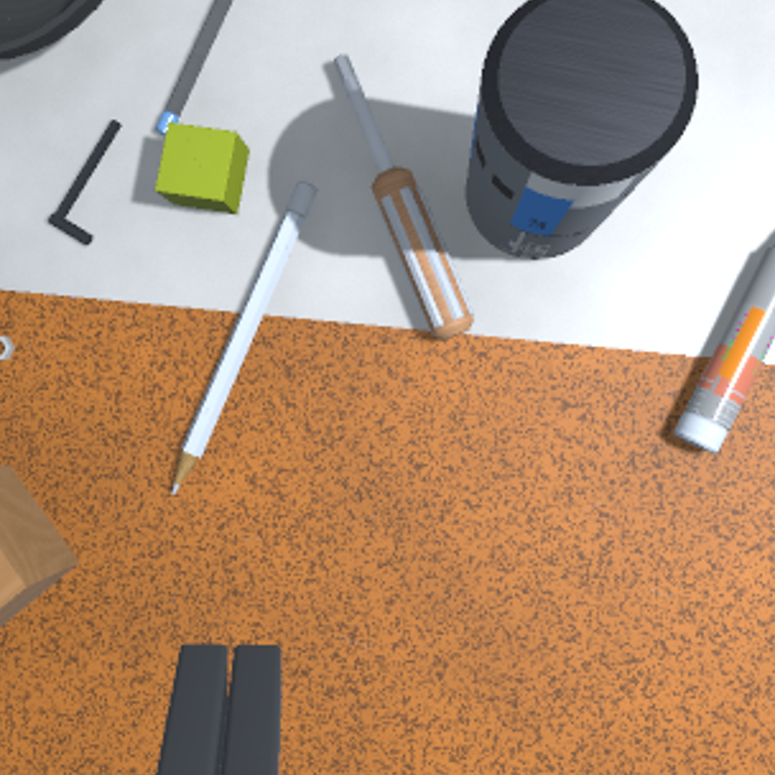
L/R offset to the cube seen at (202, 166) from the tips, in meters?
0.029 m to the left, roughly.

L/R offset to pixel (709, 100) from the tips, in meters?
0.165 m to the right, roughly.

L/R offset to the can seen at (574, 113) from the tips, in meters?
0.077 m to the right, roughly.

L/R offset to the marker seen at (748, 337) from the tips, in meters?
0.167 m to the right, roughly.

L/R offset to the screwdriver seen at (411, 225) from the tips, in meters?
0.050 m to the right, roughly.

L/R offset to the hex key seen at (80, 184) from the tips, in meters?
0.082 m to the left, roughly.

